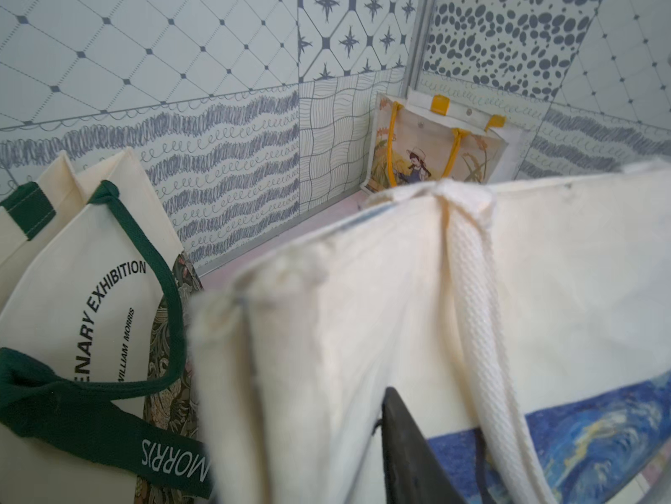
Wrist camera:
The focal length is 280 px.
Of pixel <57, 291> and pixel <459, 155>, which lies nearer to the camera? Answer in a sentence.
Looking at pixel <57, 291> and pixel <459, 155>, what sits nearer the lens is pixel <57, 291>.
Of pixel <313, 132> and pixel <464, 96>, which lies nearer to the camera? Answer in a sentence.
Looking at pixel <313, 132> and pixel <464, 96>, what sits nearer the lens is pixel <313, 132>.
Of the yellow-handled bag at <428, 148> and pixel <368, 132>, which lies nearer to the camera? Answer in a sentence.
Looking at the yellow-handled bag at <428, 148> and pixel <368, 132>, what sits nearer the lens is the yellow-handled bag at <428, 148>.
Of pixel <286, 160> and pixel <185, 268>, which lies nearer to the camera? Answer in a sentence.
Looking at pixel <286, 160> and pixel <185, 268>, what sits nearer the lens is pixel <185, 268>.
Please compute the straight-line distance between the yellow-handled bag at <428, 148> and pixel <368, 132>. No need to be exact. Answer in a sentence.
The distance from the yellow-handled bag at <428, 148> to pixel <368, 132> is 22 centimetres.
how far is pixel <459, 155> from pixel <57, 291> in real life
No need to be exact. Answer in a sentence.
Pixel <459, 155> lies at a distance from pixel <57, 291> of about 58 centimetres.
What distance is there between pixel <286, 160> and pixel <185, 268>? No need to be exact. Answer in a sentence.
The actual distance between pixel <286, 160> and pixel <185, 268> is close to 28 centimetres.
